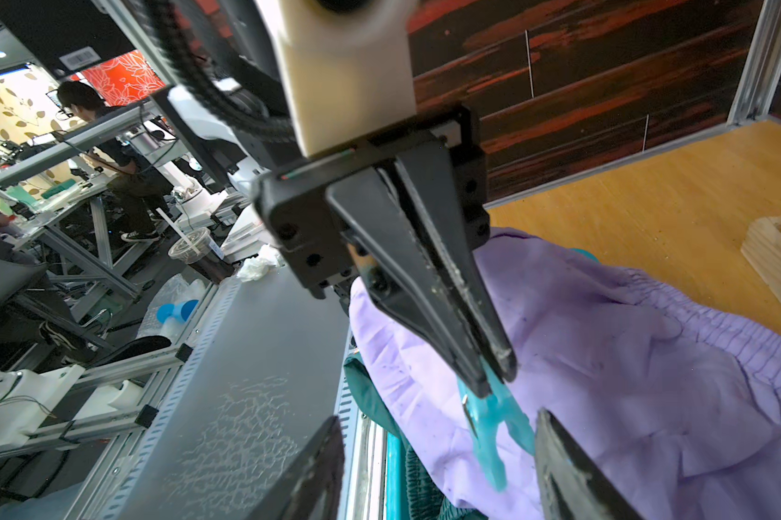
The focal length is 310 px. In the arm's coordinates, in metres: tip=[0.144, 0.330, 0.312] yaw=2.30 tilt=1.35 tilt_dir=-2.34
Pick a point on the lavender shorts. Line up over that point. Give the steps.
Lavender shorts: at (653, 361)
Spot straight below the gripper: below the image
Gap right in the image ≈ 0.118 m
Gap up in the image ≈ 0.081 m
Image right, in the arm's axes = (cos(yaw), sin(yaw)) = (cos(2.30), sin(2.30)) = (-0.666, 0.746)
Image up, in the arm's axes = (-sin(yaw), cos(yaw)) = (-0.746, -0.666)
Move = gap right × image right + gap up × image up = 0.118 × (-0.666, 0.746) + 0.081 × (-0.746, -0.666) = (-0.139, 0.034) m
New position = tip + move = (0.144, 0.330) + (-0.139, 0.034) = (0.005, 0.364) m
Distance to move = √((-0.139)² + 0.034²) = 0.143 m
Lined up before the move (within 0.02 m)? 0.143 ≥ 0.02, so no
